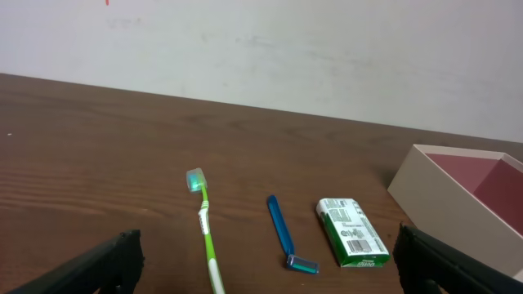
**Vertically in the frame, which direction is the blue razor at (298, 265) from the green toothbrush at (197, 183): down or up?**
Down.

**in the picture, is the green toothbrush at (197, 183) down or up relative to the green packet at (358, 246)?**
Up.

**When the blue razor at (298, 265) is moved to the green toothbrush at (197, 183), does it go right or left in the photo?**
Left.

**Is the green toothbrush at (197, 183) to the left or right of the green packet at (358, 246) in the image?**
Left.

